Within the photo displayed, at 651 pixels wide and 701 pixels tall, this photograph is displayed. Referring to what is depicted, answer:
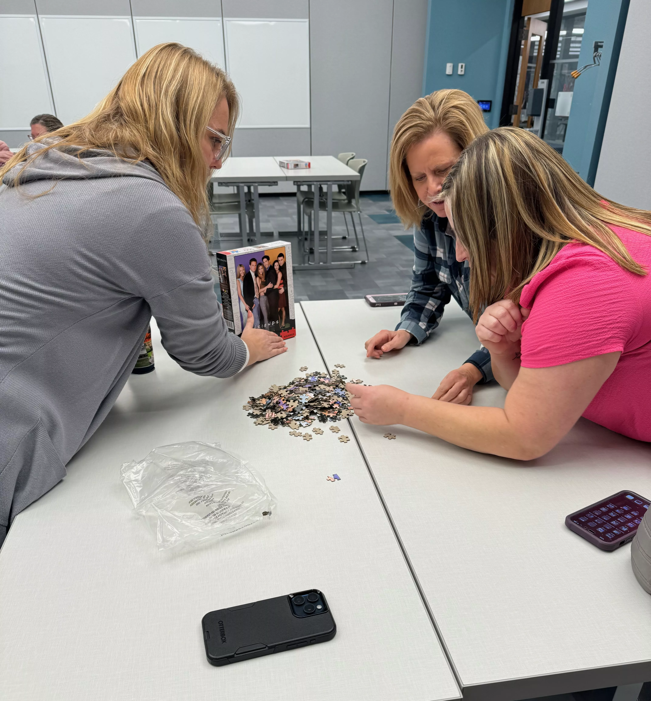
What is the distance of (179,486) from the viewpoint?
1.04 meters

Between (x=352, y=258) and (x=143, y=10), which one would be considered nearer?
(x=352, y=258)

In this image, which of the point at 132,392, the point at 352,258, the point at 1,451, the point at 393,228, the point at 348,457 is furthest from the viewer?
the point at 393,228

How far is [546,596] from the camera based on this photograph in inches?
32.8

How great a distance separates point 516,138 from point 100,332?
963mm

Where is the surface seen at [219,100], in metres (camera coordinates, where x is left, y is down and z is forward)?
(0.26, -0.61, 1.32)

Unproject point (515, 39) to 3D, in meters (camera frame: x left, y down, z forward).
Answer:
(-2.70, -4.41, 7.64)

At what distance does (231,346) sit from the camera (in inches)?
55.7

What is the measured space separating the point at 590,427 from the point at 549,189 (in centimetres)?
57

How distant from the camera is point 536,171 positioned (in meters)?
1.07

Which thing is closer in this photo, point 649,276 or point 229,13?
point 649,276

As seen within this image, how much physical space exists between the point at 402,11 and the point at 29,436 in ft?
28.8

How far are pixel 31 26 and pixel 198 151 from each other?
815 centimetres

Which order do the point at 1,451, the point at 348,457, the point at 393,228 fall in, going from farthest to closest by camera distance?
the point at 393,228 → the point at 348,457 → the point at 1,451

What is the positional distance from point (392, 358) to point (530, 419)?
62 centimetres

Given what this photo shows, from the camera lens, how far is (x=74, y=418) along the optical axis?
3.69ft

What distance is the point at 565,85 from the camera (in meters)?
6.09

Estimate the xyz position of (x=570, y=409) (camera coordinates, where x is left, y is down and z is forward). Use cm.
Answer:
(-47, 11, 103)

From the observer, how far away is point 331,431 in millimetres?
1273

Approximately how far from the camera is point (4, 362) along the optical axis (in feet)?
3.29

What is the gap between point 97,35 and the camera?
7508 mm

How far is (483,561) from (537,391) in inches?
13.5

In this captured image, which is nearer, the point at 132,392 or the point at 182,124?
the point at 182,124
